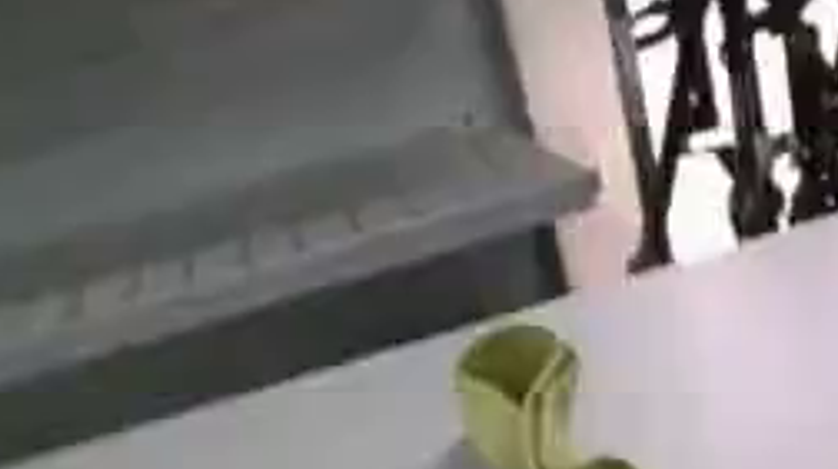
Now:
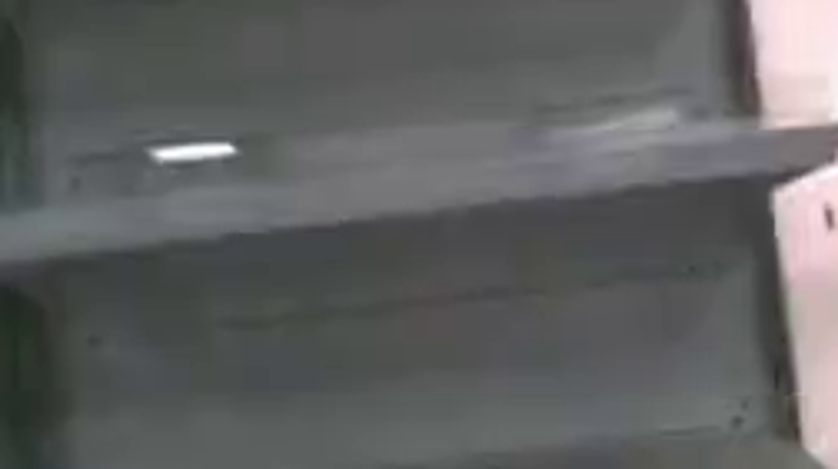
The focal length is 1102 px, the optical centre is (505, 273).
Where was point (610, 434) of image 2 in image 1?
[347, 148]
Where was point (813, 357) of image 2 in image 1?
[530, 45]
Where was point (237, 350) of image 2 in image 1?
out of view
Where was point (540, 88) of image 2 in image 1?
out of view
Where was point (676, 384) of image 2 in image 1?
[405, 90]
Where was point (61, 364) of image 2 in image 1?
out of view
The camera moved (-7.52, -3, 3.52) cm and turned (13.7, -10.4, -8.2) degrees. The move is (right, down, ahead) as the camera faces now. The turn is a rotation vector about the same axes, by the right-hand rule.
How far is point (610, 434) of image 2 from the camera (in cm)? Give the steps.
Match in image 1: (347, 148)
Lens distortion: small
With the camera's turn undone = (347, 148) rotated by (-13.7, 10.4, 8.2) degrees = (549, 406)
Disparity in x = 549 - 610 = -61 px
Pixels from centre = 549 - 505 = 44 px
Depth = (focal length * move right - pixels from centre * move ahead) / disparity = (1102 * (-7.52) - 44 * 3.52) / (-61) = (-8287.04 - 154.88) / (-61) = -8441.92 / (-61) = 138.4 cm
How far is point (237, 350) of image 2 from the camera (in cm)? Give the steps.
Match in image 1: out of view, so can't triangulate
Depth by eye ~ 134.4 cm
